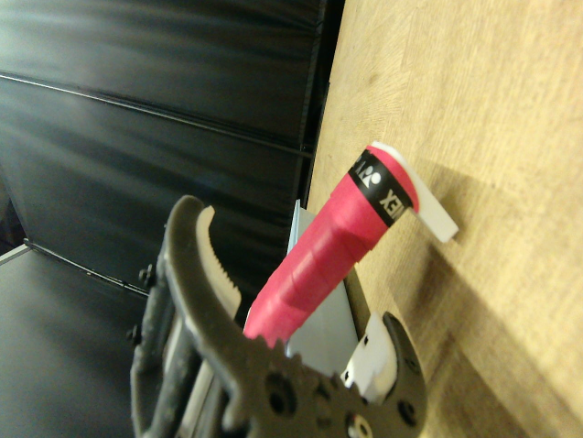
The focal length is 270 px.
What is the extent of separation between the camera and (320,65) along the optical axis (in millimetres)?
603

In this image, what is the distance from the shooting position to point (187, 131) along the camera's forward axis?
66.7cm

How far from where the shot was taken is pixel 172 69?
0.620 metres

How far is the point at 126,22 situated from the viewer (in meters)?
0.597

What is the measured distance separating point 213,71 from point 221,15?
121mm

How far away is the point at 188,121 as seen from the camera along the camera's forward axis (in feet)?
2.160

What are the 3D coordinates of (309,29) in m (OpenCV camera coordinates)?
(0.043, -0.427, 0.582)

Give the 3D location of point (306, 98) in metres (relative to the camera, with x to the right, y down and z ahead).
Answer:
(0.036, -0.288, 0.628)

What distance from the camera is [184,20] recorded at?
1.914 feet

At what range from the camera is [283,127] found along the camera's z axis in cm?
65.3

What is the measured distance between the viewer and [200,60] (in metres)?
0.610

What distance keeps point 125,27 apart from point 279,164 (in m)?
0.505

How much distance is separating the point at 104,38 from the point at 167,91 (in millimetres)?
204

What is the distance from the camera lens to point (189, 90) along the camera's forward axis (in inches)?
24.94

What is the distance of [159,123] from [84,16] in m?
0.319

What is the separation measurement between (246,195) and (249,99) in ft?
0.793

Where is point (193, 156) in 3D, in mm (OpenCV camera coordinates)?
(-256, -164, 686)

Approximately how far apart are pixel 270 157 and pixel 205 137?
0.573ft
